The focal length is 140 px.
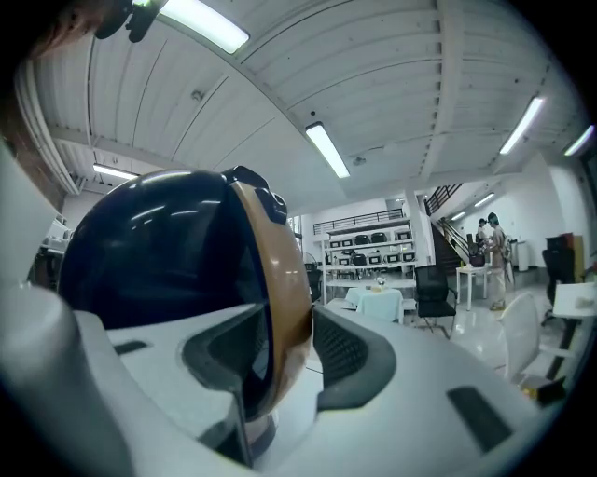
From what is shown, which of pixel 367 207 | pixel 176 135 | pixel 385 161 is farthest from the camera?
pixel 367 207

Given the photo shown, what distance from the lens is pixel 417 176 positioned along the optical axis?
2426 millimetres

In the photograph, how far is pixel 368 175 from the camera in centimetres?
262.6

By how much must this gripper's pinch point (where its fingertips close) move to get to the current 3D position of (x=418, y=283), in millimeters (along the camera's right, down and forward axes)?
(1806, 598, 1436)

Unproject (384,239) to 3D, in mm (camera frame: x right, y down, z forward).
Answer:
(1867, 42, 2511)

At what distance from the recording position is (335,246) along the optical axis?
3.125 meters

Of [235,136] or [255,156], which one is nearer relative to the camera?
[235,136]

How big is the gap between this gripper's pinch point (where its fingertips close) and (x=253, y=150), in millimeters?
2381

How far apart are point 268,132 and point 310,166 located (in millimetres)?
980

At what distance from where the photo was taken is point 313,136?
53.57 inches

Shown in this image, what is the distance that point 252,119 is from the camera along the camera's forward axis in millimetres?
1404

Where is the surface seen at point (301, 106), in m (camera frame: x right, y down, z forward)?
(0.124, -1.519, 1.278)

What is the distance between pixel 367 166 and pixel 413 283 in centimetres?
245.5

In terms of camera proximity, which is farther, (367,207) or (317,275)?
(367,207)

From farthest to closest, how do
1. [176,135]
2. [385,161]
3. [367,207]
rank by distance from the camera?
[367,207]
[385,161]
[176,135]

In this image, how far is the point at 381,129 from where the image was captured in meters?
1.499

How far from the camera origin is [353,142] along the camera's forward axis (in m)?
1.794

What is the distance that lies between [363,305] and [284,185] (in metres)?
2.707

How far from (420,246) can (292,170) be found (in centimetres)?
295.9

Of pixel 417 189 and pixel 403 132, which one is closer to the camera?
pixel 403 132

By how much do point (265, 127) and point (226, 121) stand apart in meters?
0.505

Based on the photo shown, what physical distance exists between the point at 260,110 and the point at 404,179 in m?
3.252

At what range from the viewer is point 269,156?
6.837 feet

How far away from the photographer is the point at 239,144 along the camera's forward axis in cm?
178.9

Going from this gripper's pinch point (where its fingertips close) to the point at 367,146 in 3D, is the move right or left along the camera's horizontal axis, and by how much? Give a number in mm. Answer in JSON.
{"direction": "right", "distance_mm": 1230}

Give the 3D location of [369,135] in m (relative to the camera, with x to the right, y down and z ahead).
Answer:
(1.145, -1.491, 1.628)

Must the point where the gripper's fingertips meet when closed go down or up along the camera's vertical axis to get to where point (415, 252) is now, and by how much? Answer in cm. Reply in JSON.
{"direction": "down", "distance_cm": 23.3}
